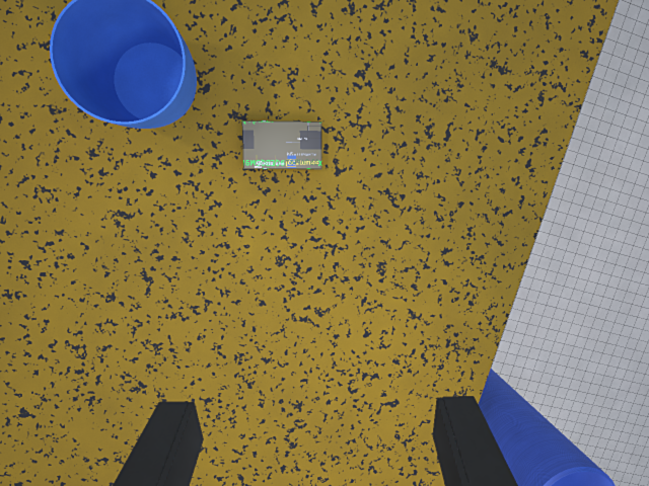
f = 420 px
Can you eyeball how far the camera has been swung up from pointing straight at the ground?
approx. 12°
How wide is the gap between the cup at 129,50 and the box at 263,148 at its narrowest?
approx. 3.7 cm
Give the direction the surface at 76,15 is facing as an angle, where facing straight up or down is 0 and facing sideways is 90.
approx. 90°
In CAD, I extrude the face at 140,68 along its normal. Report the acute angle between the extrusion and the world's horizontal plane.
approx. 90°
